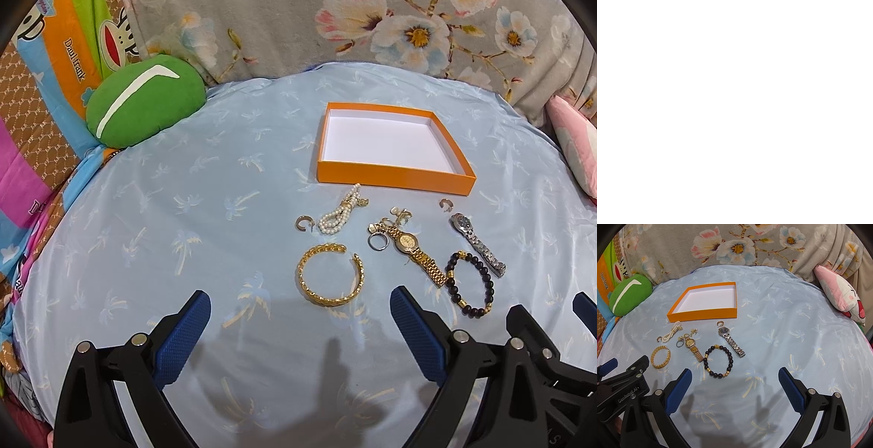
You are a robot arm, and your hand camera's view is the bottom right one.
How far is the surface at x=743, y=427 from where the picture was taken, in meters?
0.119 meters

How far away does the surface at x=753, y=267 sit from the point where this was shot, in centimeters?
50.8 centimeters

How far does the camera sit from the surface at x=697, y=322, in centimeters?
27.4 centimeters

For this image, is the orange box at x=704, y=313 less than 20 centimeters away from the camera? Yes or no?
no

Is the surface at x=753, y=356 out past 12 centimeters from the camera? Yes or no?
yes

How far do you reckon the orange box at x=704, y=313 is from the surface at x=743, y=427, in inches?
10.4 inches

